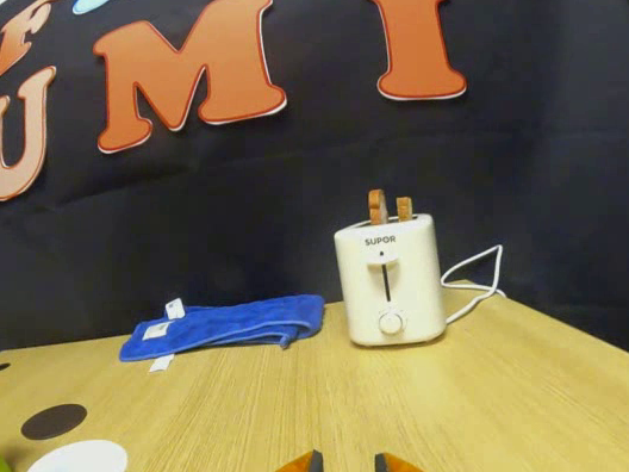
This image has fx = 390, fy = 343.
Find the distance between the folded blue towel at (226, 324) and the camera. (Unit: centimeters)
64.6

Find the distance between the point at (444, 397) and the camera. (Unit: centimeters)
32.0

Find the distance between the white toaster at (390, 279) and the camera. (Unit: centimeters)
47.0

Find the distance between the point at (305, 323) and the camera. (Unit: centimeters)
61.1

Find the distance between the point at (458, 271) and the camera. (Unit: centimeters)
74.5

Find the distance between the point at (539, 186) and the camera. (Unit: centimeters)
71.1

